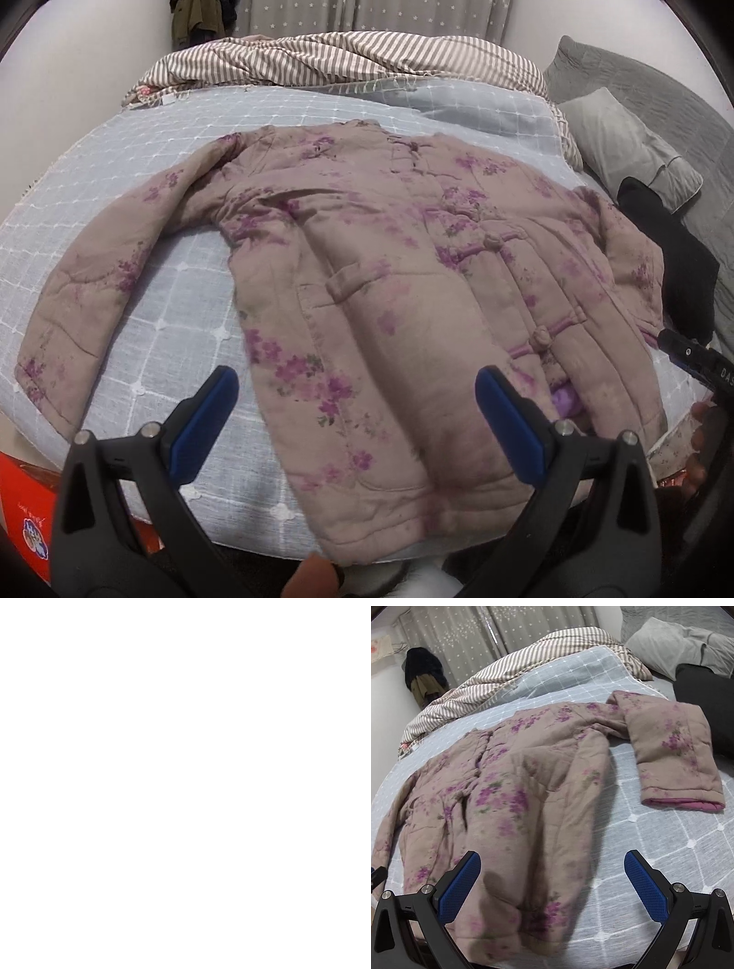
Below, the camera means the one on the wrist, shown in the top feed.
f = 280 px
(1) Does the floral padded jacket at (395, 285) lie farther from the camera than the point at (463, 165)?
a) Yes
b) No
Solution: b
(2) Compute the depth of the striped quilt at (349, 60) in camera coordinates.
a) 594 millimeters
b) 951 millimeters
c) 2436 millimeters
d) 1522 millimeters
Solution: a
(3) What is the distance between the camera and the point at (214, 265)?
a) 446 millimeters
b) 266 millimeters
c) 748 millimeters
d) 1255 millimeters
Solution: b
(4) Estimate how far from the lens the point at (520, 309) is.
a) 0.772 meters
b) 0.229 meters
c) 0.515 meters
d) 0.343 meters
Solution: b
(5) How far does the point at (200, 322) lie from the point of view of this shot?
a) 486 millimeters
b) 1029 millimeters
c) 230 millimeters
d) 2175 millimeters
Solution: c
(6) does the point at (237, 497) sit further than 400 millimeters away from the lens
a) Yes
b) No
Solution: b
